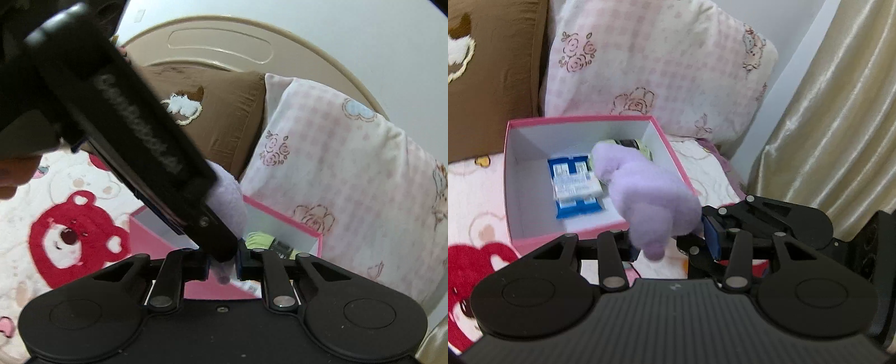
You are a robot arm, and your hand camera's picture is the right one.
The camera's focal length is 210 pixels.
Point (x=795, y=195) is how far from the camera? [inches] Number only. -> 29.3
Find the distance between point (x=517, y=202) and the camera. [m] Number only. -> 0.266
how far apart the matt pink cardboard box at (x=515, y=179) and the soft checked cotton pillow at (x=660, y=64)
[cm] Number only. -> 34.1
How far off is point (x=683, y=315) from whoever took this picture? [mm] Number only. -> 50
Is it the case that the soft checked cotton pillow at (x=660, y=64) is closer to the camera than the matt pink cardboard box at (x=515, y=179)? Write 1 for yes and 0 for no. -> 0
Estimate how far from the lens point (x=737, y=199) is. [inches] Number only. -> 20.3
